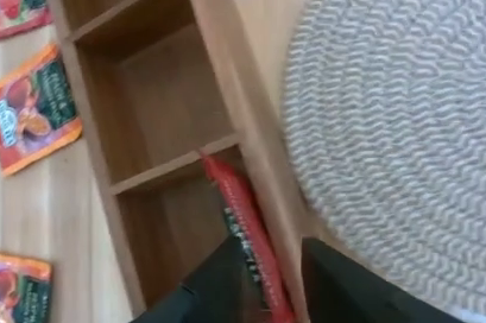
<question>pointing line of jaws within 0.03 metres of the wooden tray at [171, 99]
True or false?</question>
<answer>False.</answer>
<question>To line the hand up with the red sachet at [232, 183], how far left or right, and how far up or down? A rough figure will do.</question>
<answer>Left: 0.01 metres, up: 0.00 metres.</answer>
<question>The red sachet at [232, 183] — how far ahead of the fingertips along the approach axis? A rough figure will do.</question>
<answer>0.05 metres.</answer>
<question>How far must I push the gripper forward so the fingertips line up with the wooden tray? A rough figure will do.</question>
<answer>0.12 metres.</answer>
